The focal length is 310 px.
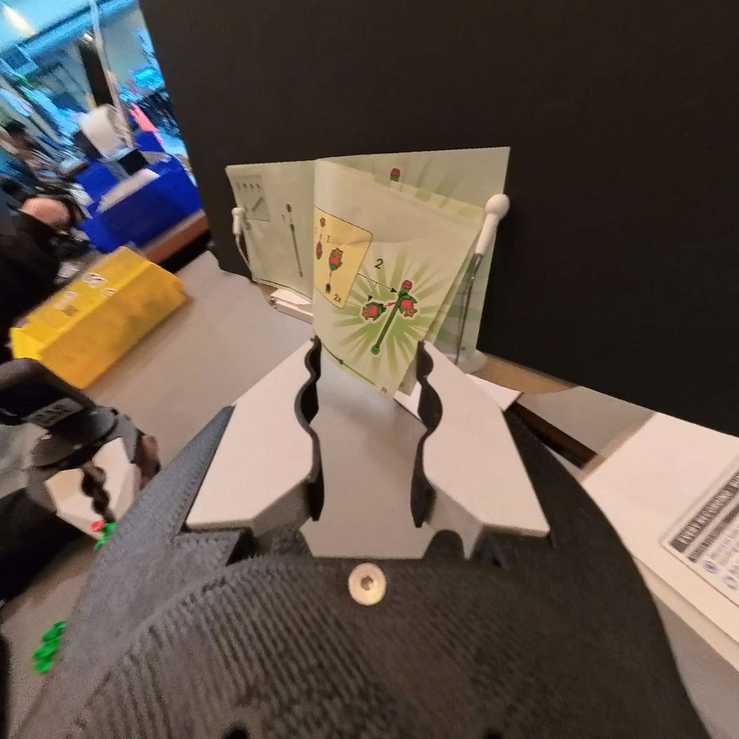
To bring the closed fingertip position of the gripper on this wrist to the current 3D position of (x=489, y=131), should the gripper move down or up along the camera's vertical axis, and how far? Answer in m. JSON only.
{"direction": "up", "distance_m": 0.086}

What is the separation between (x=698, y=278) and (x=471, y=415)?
10.1 centimetres

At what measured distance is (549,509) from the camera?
65mm

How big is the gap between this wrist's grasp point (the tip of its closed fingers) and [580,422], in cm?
23.6

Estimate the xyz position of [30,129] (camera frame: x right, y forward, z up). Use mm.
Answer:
(-3915, 3582, 2777)

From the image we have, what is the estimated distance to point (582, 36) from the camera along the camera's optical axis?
102 mm

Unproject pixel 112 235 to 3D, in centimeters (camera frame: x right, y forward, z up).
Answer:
(-62.8, 75.9, 32.8)

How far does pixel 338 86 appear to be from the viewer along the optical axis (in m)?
0.166

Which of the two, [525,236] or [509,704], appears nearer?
[509,704]

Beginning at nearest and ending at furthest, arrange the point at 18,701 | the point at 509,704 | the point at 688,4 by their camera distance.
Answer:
the point at 509,704 < the point at 688,4 < the point at 18,701

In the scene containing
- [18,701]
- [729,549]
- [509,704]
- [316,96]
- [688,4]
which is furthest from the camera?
[18,701]

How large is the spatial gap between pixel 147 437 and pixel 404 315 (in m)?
0.332

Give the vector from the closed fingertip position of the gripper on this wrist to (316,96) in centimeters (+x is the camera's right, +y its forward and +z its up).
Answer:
(-3.1, 2.6, 14.3)

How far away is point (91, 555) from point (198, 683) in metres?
0.500

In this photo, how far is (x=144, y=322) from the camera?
0.638m

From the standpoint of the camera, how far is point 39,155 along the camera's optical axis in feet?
6.580

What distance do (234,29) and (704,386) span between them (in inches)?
12.48

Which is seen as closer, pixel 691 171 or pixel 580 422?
pixel 691 171

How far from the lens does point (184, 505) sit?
6.5 centimetres

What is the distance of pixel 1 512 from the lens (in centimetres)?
36.6

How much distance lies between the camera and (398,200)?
0.161m

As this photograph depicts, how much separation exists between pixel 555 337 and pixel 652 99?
0.088m

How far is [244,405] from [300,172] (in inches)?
7.49

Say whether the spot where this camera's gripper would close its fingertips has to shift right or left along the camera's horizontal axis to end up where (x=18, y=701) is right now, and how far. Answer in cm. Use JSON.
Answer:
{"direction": "left", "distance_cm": 34.9}

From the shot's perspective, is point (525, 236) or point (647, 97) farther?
point (525, 236)

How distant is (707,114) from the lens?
3.66 inches

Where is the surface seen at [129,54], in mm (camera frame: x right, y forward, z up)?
(-3480, 4496, 4568)
